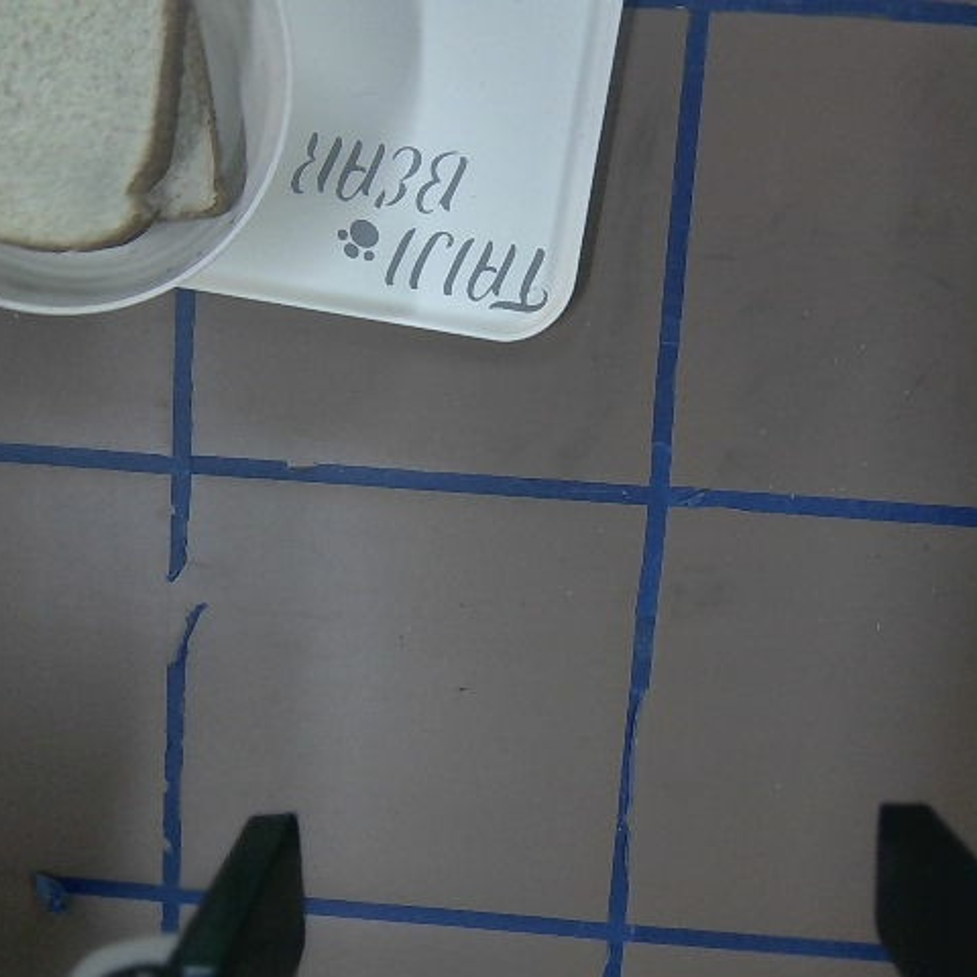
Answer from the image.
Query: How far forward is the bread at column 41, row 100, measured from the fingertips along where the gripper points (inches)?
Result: 10.4 inches more.
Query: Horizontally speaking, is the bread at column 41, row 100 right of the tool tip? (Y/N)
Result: N
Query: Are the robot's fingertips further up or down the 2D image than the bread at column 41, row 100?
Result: In the 2D image, the robot's fingertips appear further down.
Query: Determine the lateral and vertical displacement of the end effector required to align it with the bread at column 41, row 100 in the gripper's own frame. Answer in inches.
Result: It's 8.4 inches to the left and 7.7 inches up in the gripper's frame.
